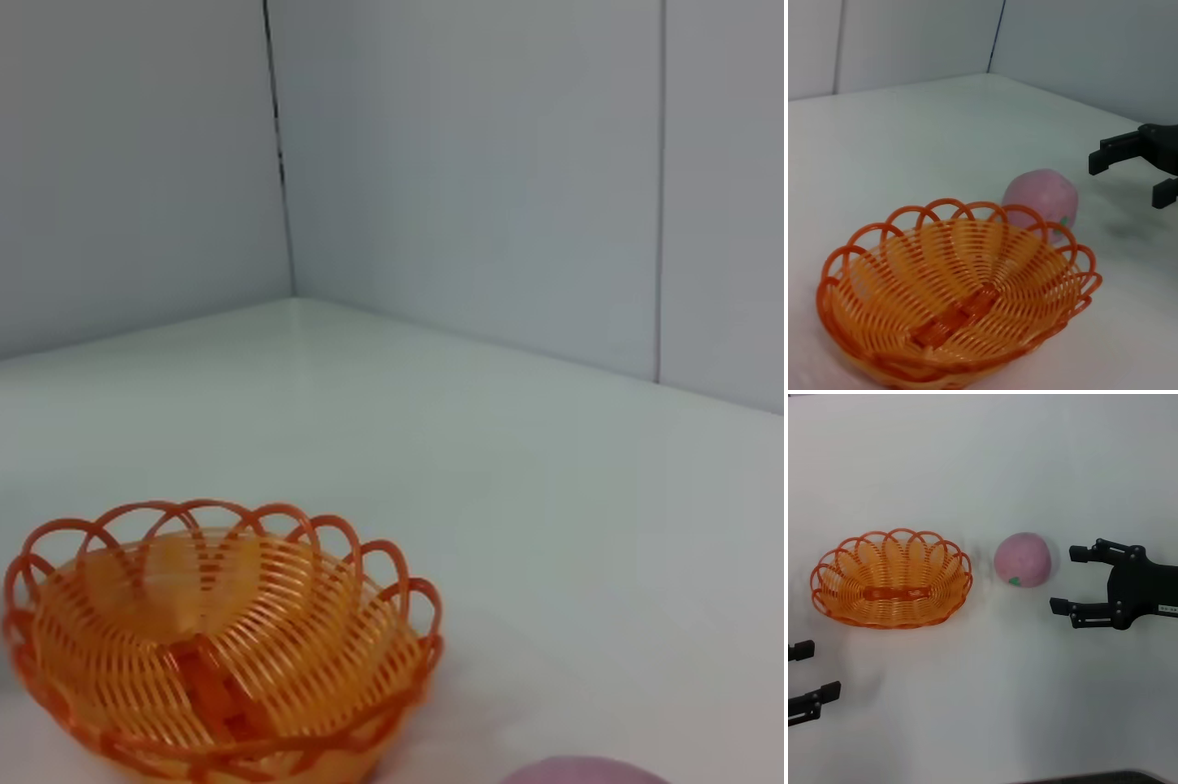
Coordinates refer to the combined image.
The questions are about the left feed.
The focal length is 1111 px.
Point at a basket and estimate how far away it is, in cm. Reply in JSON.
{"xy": [111, 643], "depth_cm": 37.7}
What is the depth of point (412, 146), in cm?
74.8
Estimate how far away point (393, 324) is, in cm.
80.9
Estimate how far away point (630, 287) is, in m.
0.610
